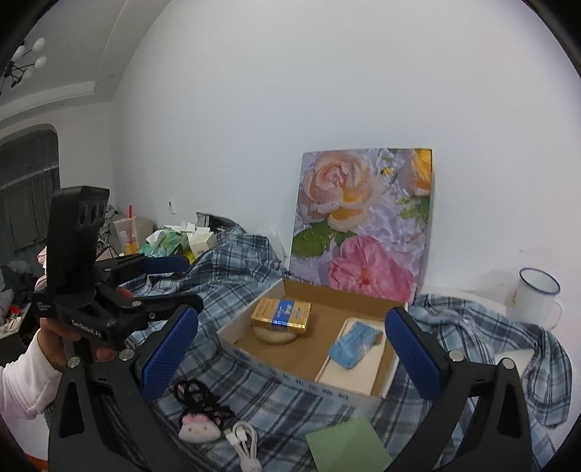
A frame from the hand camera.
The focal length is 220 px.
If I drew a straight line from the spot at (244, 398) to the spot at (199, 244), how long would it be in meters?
Measured in 3D, the distance from the spot at (244, 398) to the spot at (199, 244) is 0.443 metres.
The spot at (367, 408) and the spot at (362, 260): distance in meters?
From the spot at (367, 408) to the spot at (362, 260) it is 0.281 metres.
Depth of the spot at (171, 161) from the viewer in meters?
In camera coordinates, the spot at (171, 161) has a depth of 0.948 metres.
